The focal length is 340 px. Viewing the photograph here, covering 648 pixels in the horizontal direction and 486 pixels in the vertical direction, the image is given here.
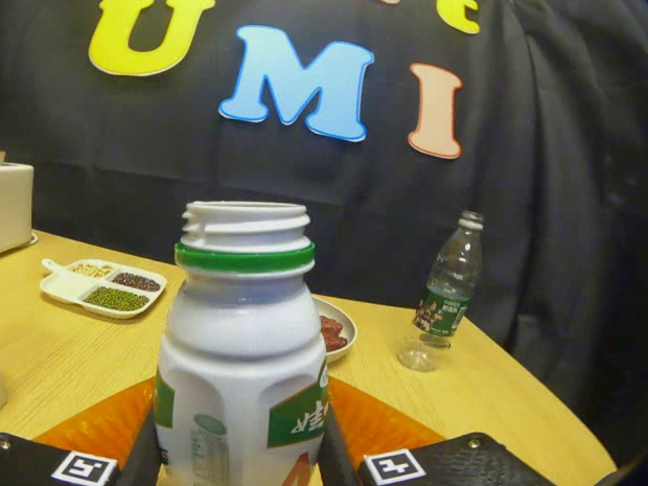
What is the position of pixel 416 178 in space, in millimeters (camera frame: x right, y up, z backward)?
(234, 179, -816)

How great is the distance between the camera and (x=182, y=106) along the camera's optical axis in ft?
2.216

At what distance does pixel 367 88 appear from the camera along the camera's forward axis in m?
0.755

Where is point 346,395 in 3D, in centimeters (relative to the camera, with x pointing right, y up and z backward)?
(1.2, -6.8, -12.3)

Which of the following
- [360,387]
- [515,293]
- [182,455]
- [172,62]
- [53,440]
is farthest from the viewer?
[515,293]

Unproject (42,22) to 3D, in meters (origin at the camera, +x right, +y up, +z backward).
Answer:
(-0.749, 0.764, -0.523)

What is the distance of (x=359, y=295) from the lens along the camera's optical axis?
2.764ft

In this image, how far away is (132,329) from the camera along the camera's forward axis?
1.063 feet

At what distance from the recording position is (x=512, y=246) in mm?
865

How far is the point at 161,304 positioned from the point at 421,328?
341mm

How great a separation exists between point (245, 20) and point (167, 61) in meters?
0.228

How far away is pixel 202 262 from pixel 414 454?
8.4cm

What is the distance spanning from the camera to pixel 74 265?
413 millimetres

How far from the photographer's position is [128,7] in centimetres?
58.4

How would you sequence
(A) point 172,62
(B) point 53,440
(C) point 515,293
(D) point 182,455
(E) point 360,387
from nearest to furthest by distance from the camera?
1. (B) point 53,440
2. (D) point 182,455
3. (E) point 360,387
4. (A) point 172,62
5. (C) point 515,293

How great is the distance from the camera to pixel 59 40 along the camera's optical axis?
0.557 meters

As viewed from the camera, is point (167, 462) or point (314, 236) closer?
point (167, 462)

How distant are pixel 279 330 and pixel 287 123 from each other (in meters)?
0.729

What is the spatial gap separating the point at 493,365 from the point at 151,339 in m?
0.503

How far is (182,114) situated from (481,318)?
975mm

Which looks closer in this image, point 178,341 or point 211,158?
point 178,341

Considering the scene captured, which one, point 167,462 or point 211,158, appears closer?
point 167,462

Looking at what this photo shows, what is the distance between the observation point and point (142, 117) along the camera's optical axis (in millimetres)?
661
